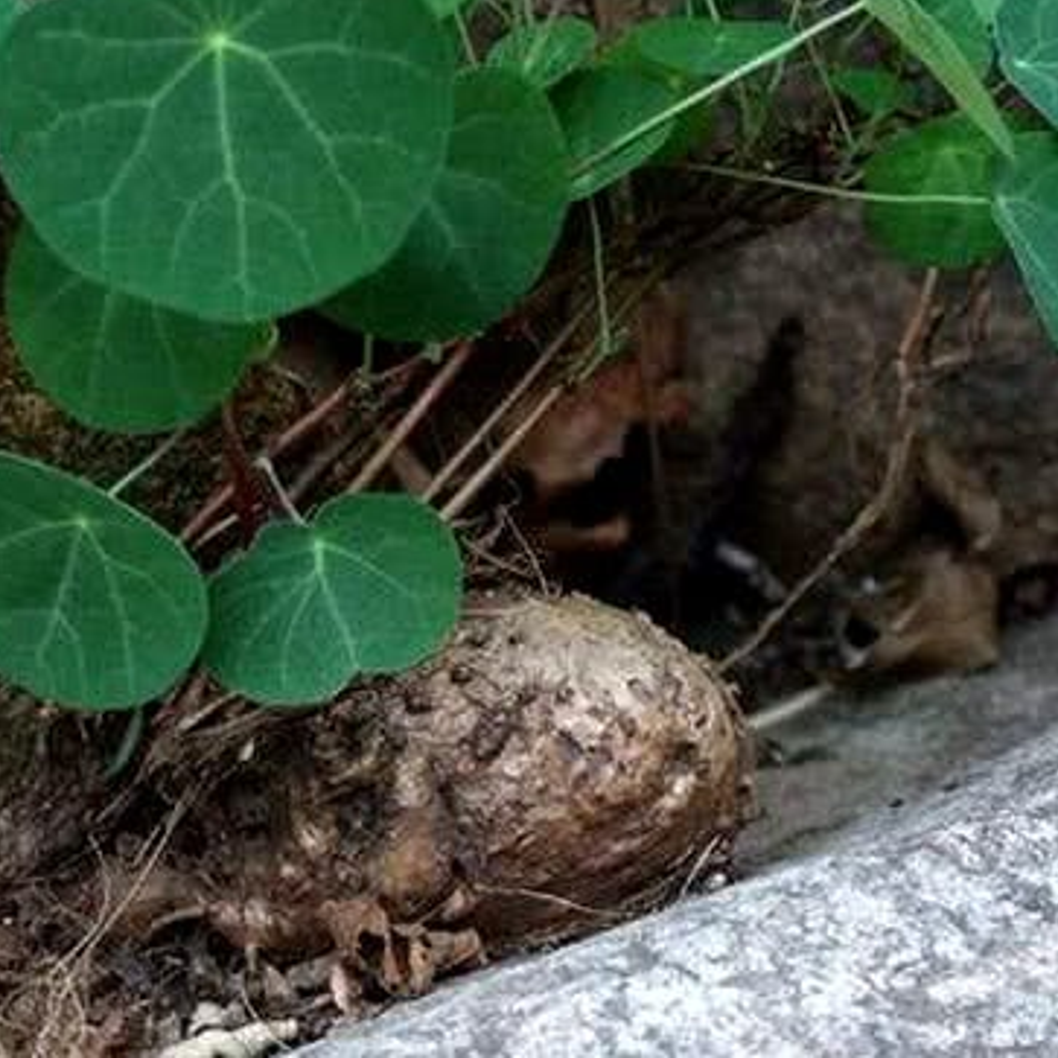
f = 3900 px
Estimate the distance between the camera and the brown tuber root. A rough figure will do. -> 21 in
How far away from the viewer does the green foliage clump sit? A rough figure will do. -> 20 in
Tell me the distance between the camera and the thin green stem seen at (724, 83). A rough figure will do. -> 21 in
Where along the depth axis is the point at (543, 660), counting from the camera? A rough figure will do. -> 22 in
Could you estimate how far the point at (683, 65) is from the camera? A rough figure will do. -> 21 in
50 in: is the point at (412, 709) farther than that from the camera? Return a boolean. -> false
